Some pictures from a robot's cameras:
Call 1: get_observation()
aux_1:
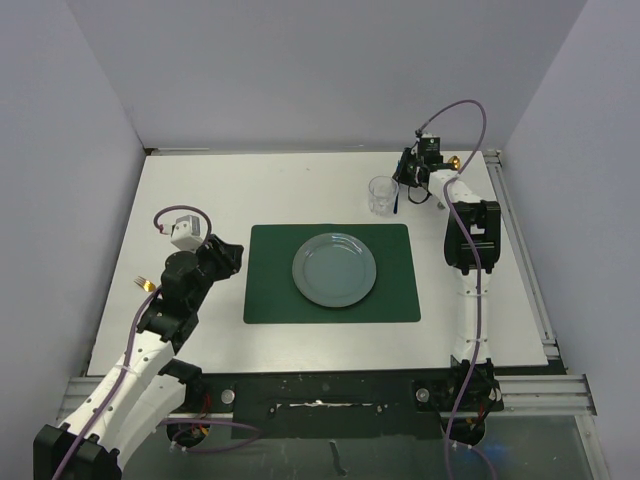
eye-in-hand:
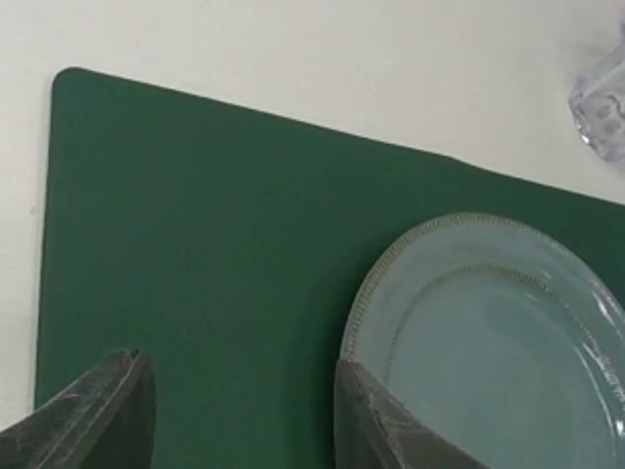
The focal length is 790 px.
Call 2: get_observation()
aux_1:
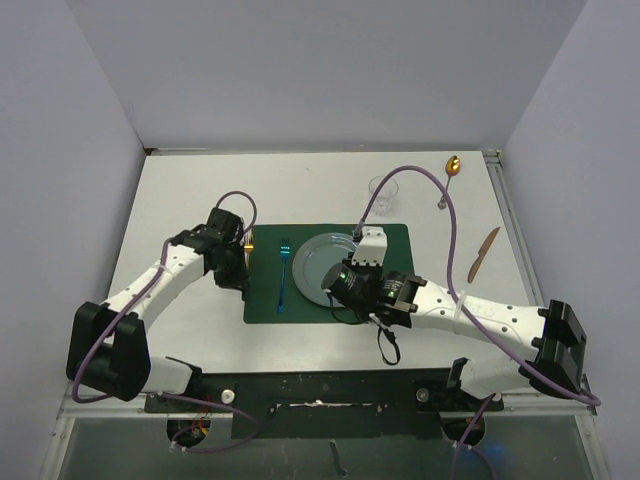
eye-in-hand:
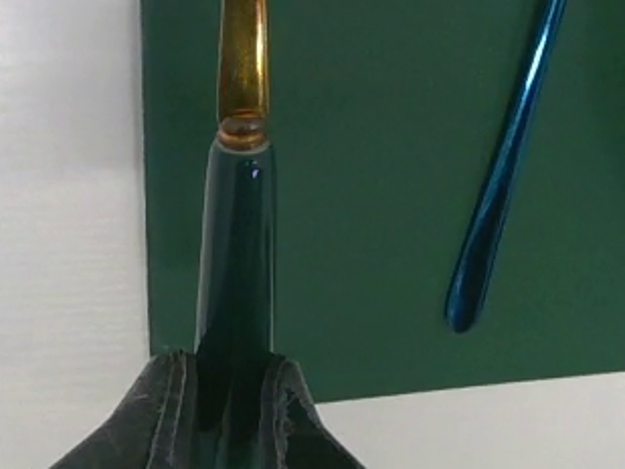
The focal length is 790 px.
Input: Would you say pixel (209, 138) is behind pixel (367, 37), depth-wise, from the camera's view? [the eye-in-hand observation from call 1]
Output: Nope.
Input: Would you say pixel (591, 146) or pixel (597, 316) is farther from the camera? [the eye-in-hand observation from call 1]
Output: Pixel (591, 146).
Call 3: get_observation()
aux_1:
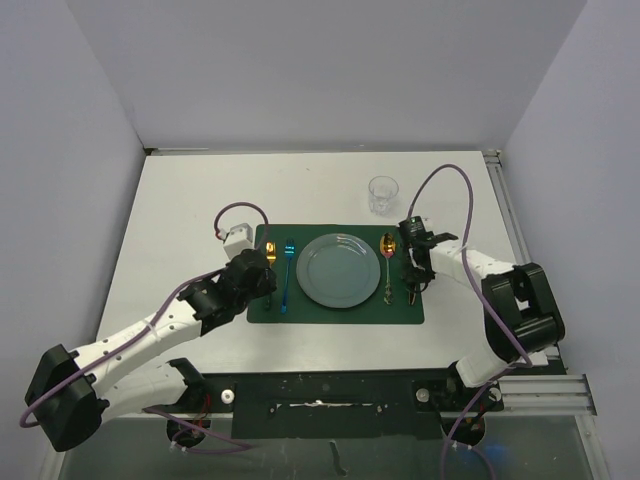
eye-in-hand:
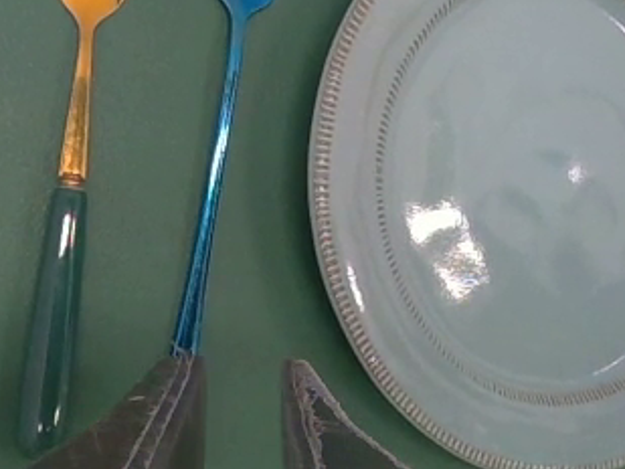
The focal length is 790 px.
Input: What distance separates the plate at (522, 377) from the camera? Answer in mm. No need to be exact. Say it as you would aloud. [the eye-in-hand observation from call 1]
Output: Four hundred fourteen millimetres.
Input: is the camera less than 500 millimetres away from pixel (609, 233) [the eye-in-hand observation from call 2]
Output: Yep.
